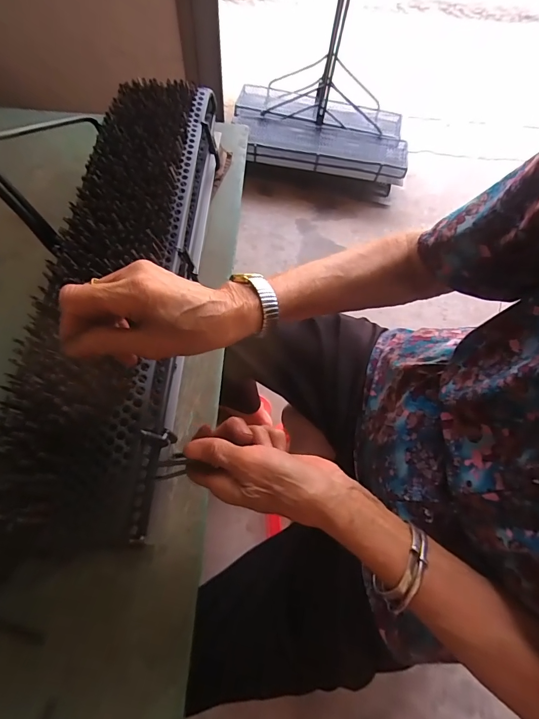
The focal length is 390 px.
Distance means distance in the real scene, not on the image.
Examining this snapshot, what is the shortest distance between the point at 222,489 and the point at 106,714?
0.772 feet

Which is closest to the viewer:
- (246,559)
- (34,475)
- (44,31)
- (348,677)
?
(34,475)

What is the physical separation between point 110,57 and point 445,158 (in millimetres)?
1439

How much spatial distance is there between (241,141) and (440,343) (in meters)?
0.503

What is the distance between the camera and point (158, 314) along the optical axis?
267mm

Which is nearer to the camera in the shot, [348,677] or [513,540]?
[513,540]

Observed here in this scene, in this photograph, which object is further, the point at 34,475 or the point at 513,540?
the point at 34,475

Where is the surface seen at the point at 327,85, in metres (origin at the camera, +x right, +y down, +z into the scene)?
(0.220, -1.053, 1.398)

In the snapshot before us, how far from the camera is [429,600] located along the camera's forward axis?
0.930 feet

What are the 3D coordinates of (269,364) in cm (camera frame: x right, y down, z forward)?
(-0.1, 0.5, 56.2)

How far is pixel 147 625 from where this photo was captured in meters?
0.388

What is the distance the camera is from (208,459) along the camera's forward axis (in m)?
0.329

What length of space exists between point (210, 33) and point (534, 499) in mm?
1546

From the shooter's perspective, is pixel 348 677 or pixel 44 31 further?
pixel 44 31

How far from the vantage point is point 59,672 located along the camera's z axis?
1.226 ft

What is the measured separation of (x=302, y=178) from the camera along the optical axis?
1.515m

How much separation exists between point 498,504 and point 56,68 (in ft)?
5.985

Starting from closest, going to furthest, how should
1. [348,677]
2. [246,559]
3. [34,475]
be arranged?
[34,475], [348,677], [246,559]

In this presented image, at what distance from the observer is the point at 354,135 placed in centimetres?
135.3

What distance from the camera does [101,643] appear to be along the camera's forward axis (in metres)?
0.383

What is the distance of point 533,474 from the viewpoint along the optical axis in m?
0.262

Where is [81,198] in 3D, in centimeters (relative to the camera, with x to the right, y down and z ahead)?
(-22.4, -19.3, 44.3)

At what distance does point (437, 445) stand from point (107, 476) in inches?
11.76
